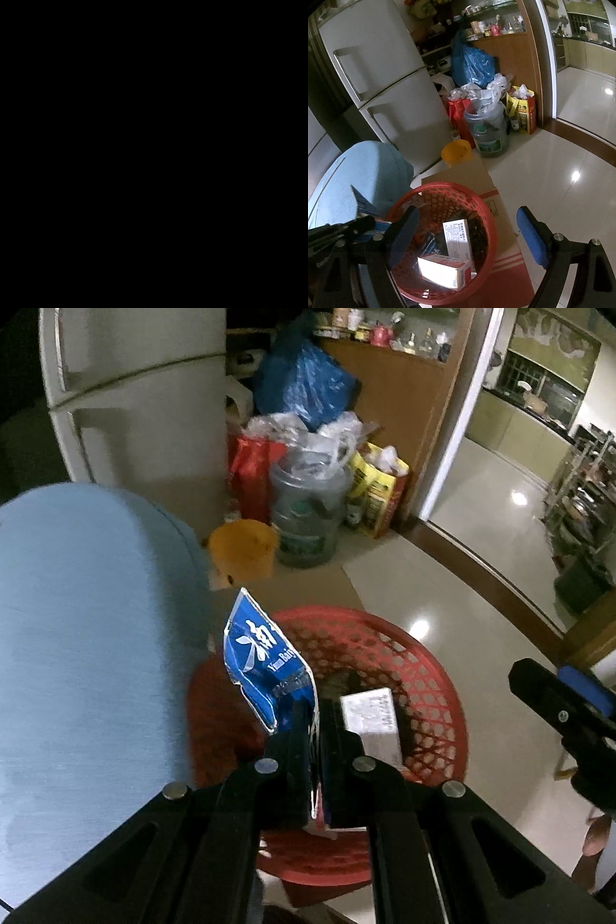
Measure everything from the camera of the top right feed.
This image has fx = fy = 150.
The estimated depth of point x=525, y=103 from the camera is 35.2 in.
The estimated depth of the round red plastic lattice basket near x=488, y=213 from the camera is 8.6 in.
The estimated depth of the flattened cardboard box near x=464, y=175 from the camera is 17.7 in.
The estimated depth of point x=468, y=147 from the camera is 35.5 in.
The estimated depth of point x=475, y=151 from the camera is 43.6 in.
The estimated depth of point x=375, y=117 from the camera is 30.0 in.
